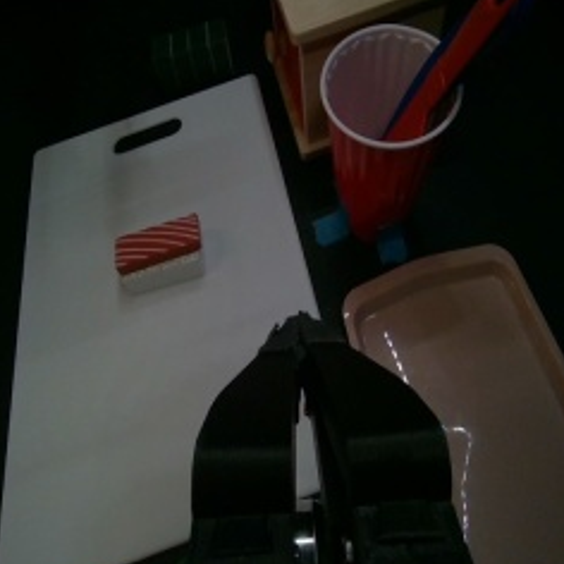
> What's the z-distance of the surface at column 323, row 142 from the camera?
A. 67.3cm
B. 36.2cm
B
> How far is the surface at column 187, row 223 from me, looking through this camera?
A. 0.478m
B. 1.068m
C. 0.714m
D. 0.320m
D
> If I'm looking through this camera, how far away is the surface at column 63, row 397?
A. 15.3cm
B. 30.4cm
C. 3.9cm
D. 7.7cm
B
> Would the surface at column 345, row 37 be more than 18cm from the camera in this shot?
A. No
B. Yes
B
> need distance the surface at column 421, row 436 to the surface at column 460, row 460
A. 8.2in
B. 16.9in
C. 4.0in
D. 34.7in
A
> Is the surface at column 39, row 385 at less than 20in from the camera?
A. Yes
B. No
A
